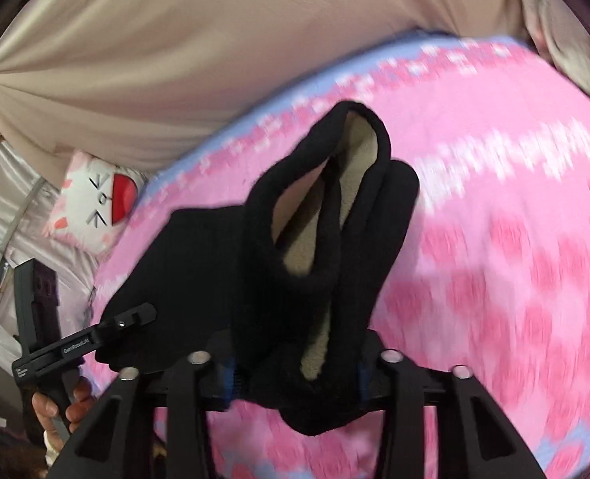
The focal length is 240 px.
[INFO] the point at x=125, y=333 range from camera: 17.5 cm
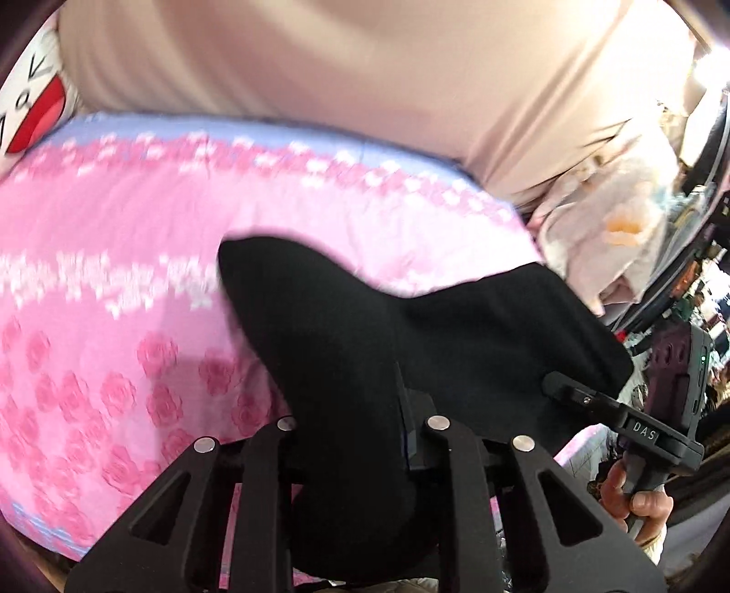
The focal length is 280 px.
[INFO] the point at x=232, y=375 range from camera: 19.8 cm
